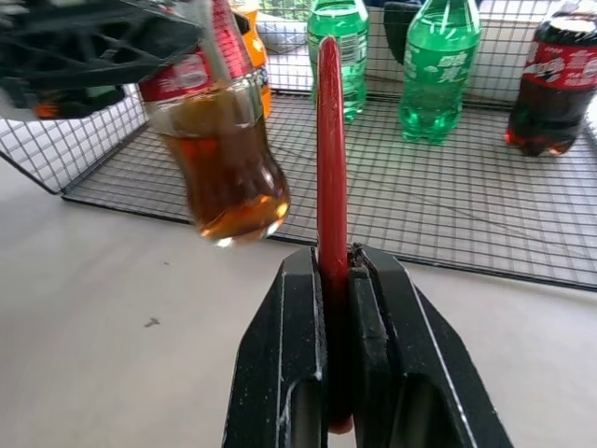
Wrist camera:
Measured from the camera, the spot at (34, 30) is 127 millimeters away.
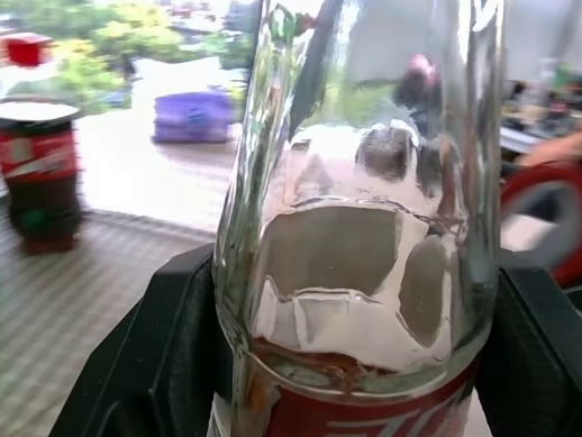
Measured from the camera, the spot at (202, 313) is 72 millimeters away.
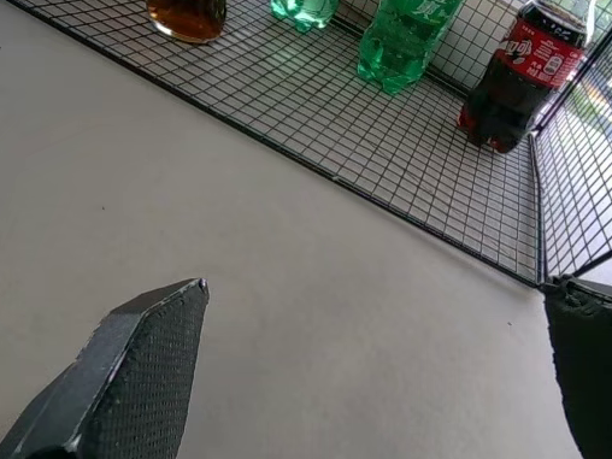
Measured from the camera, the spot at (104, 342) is 71 millimeters away.
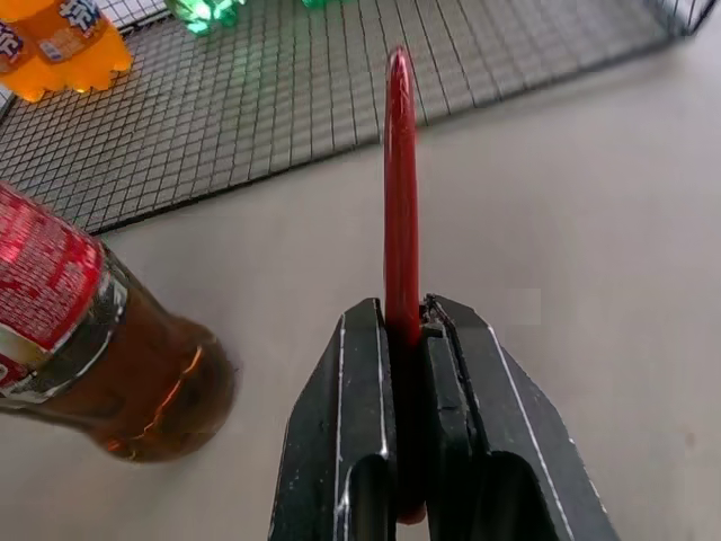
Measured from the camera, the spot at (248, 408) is 170 millimeters away.
